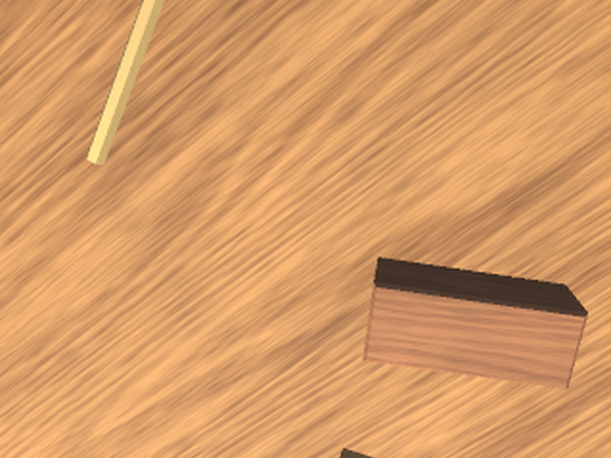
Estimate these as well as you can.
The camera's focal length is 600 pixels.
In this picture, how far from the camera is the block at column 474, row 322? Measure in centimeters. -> Close to 18.4 cm.
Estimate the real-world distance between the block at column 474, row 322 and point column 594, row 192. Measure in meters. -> About 0.066 m apart.
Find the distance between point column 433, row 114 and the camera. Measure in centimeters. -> Looks like 20.5 cm.
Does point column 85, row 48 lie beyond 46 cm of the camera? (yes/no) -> no
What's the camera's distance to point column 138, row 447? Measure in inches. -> Somewhere near 10.0 in.
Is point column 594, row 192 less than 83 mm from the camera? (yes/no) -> no
